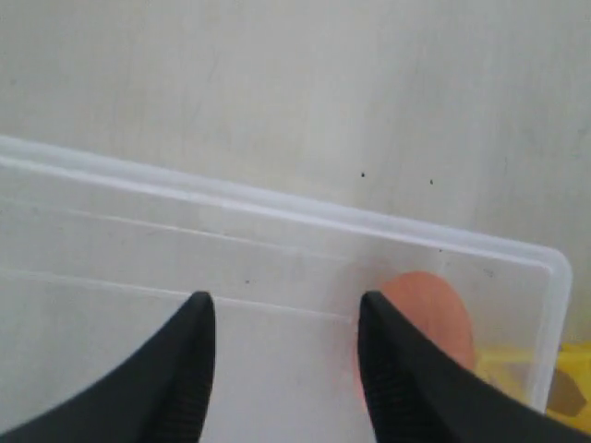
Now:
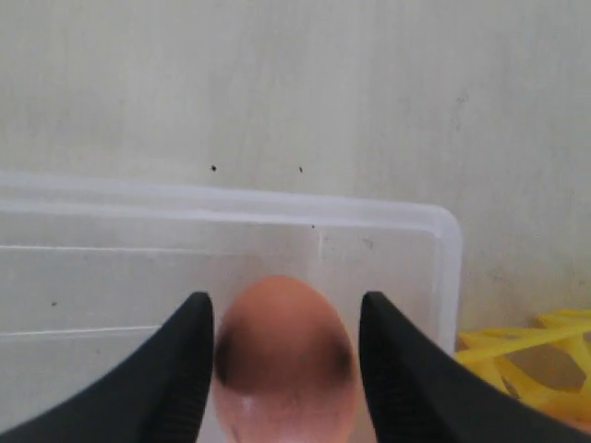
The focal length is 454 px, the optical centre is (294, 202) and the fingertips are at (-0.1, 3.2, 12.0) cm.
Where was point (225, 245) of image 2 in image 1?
[365, 256]
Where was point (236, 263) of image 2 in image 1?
[373, 271]
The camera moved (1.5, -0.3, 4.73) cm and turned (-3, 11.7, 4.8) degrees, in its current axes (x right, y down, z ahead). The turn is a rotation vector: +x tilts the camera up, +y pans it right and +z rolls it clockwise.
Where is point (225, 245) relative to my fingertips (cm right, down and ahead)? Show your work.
Match in image 1: (365, 256)
Lens distortion: small
With the camera's turn undone = (365, 256) rotated by (3, -11.7, -4.8) degrees = (275, 229)
Shift in x = 275 - 225 = 50 px
Pixels from centre = 275 - 294 = -19 px
Depth = (focal length * move right - pixels from centre * move ahead) / shift = (454 * 1.5 - (-19) * 4.73) / 50 = (681 - (-89.87)) / 50 = 770.87 / 50 = 15.4 cm
Right of the camera = (x - centre x) * depth / focal length = (225 - 294) * 15.4 / 454 = -2.3 cm
Down from the camera = (y - centre y) * depth / focal length = (245 - 202) * 15.4 / 454 = 1.5 cm
From the fingertips = (right, down, depth) - fingertips = (-2.3, 1.5, 15.4) - (-0.1, 3.2, 12.0) = (-2.2, -1.7, 3.4) cm
Is that point where the fingertips would close? no
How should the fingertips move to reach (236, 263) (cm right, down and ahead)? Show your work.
Match in image 1: (373, 271)
Lens distortion: small
With the camera's turn undone = (373, 271) rotated by (3, -11.7, -4.8) degrees = (284, 243)
Shift in x = 284 - 236 = 48 px
Pixels from centre = 284 - 294 = -10 px
Depth = (focal length * move right - pixels from centre * move ahead) / shift = (454 * 1.5 - (-10) * 4.73) / 48 = (681 - (-47.3)) / 48 = 728.3 / 48 = 15.2 cm
Right of the camera = (x - centre x) * depth / focal length = (236 - 294) * 15.2 / 454 = -1.9 cm
Down from the camera = (y - centre y) * depth / focal length = (263 - 202) * 15.2 / 454 = 2.0 cm
From the fingertips = (right, down, depth) - fingertips = (-1.9, 2.0, 15.2) - (-0.1, 3.2, 12.0) = (-1.8, -1.2, 3.2) cm
Is that point where the fingertips would close? no
